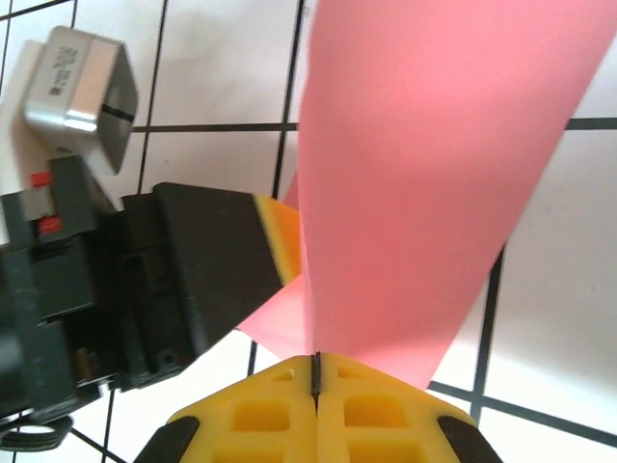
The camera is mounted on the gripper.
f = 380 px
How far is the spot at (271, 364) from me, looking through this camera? roughly 0.180 m
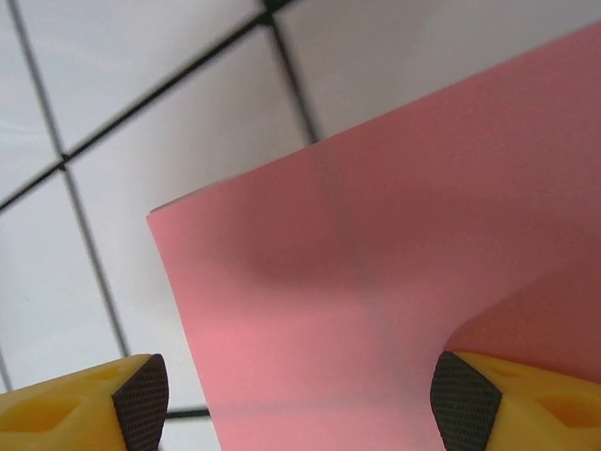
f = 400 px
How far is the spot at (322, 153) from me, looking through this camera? roughly 0.098 m
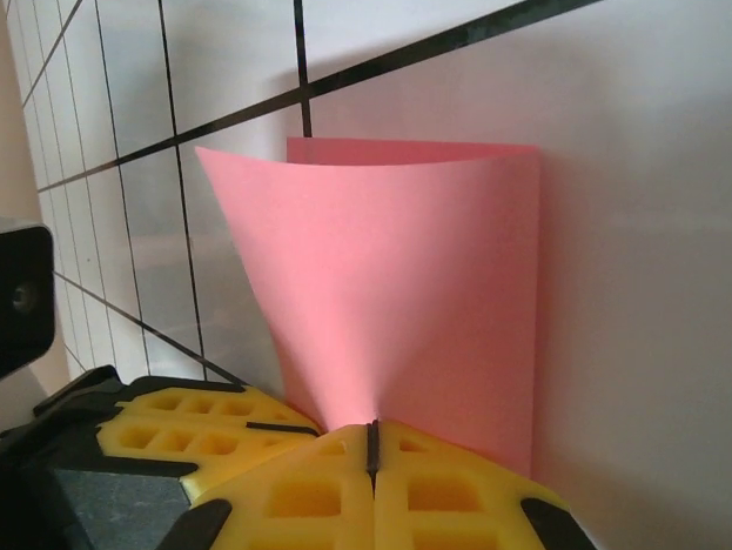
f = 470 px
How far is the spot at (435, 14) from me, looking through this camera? roughly 0.089 m
